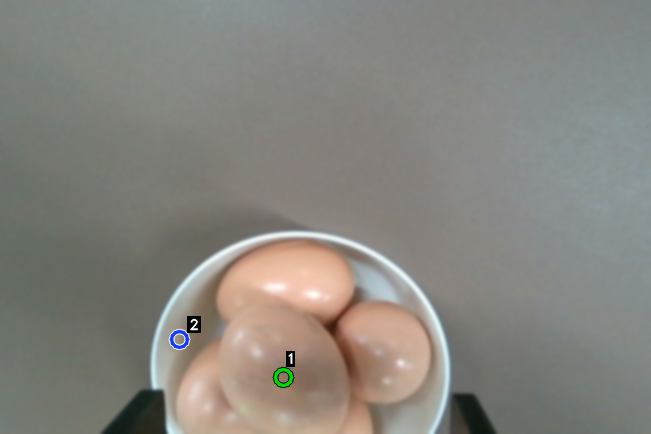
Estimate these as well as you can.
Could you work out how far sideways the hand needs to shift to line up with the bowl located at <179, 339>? Left: 57 mm
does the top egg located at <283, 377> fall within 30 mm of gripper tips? Yep
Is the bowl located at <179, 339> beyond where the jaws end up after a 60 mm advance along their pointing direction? Nope
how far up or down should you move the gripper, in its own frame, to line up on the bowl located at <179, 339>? Up: 9 mm
